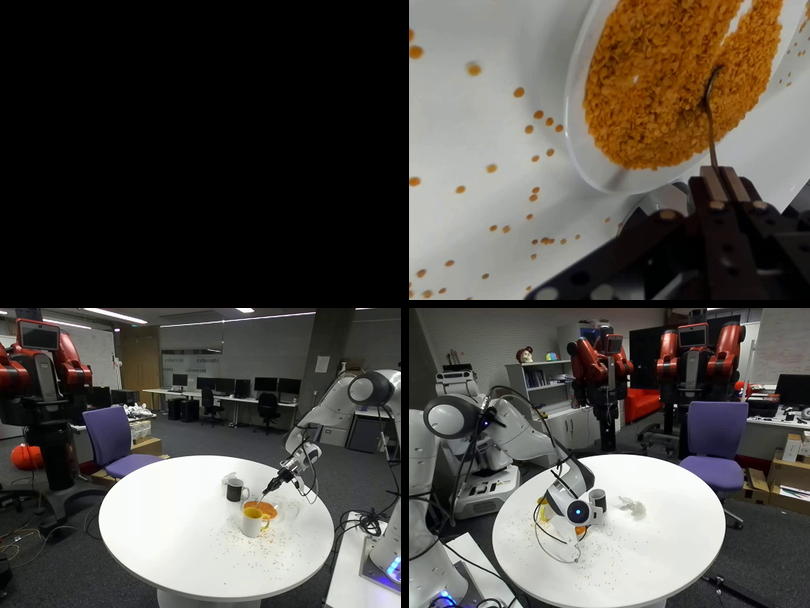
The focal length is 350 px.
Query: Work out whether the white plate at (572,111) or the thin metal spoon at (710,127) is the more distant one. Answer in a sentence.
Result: Depth comparison of the white plate at (572,111) and the thin metal spoon at (710,127): the farther is the thin metal spoon.
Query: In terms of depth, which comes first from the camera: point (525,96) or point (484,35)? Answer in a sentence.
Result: In the comparison between point (525,96) and point (484,35), the closer to the camera is point (484,35).
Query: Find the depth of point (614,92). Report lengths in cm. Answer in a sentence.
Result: From where the picture was taken, point (614,92) is about 17.1 centimeters away.
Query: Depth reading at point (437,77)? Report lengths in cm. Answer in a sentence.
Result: The z-distance from the camera to point (437,77) is 12.8 centimeters.
